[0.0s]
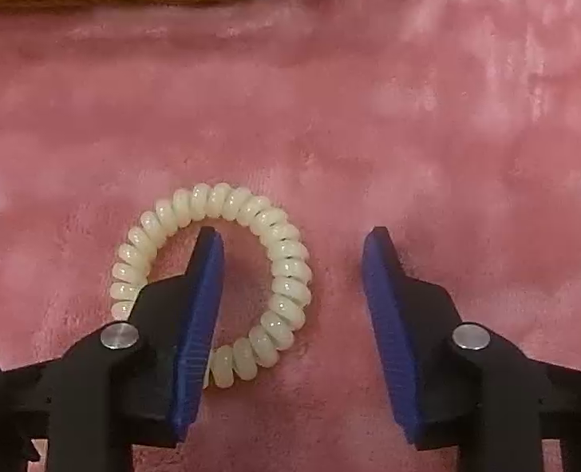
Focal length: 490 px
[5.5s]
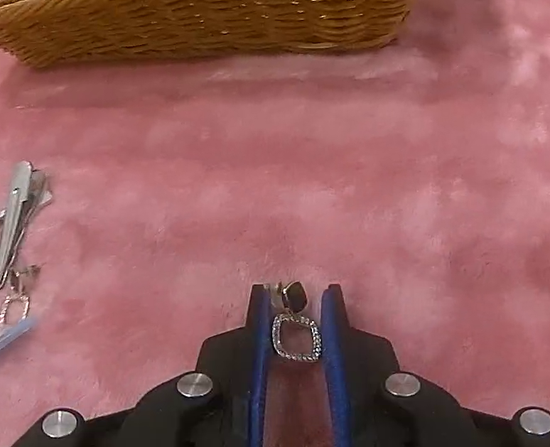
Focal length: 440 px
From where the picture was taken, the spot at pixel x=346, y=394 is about 7.5 cm away.
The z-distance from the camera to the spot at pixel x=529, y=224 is 12.3 cm.
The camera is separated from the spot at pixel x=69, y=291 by 14.1 cm.
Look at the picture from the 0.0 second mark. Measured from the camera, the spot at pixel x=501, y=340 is 7.9 cm away.
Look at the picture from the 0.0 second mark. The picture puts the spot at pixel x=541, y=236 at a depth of 12.4 cm.
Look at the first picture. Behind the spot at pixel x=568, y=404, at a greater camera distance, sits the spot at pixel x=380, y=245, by 4.0 cm.
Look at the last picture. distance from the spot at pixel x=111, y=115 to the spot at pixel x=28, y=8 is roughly 6.9 cm
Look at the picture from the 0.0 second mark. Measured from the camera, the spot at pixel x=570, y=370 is 7.7 cm away.
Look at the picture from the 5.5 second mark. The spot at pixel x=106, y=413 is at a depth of 11.5 cm.
